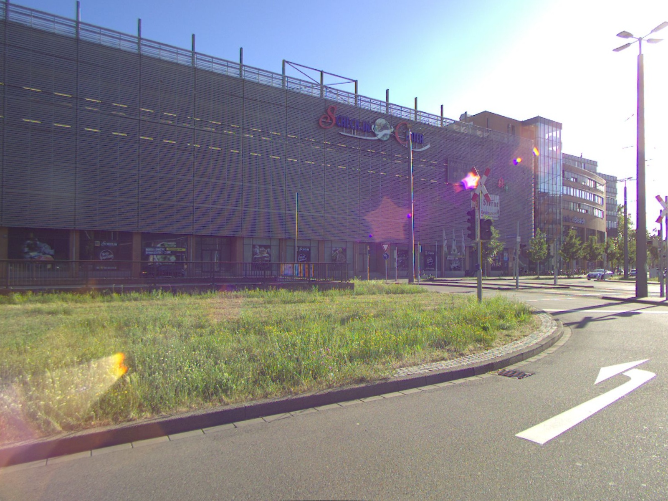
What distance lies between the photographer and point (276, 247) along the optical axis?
49.1 metres

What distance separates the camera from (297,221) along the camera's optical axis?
1981 inches

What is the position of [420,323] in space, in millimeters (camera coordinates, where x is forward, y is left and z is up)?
(9595, -2010, -1631)

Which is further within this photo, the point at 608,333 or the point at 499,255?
the point at 499,255

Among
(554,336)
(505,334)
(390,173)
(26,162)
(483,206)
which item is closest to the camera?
(505,334)

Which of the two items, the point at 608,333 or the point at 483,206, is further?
the point at 483,206

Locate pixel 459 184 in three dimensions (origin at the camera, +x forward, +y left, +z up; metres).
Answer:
(64.92, -19.62, 9.96)

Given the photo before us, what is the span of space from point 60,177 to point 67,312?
3349 cm

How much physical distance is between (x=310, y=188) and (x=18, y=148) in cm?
2920

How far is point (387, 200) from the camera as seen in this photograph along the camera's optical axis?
57.7m

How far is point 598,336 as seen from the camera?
881 centimetres

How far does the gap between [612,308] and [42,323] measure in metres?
16.5

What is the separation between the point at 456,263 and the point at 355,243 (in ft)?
64.4

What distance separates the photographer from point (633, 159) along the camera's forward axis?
2034 cm

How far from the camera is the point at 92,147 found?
38731mm

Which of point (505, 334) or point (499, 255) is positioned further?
point (499, 255)

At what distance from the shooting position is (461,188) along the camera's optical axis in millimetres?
65406

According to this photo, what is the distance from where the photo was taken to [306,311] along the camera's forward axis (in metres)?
10.6

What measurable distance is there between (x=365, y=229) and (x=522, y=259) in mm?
35794

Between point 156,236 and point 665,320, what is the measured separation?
41.5m

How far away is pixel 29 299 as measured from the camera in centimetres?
1378

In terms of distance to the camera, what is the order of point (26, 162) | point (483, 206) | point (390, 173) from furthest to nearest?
point (483, 206) → point (390, 173) → point (26, 162)

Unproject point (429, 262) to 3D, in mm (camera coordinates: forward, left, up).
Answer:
(62195, -14329, -1727)
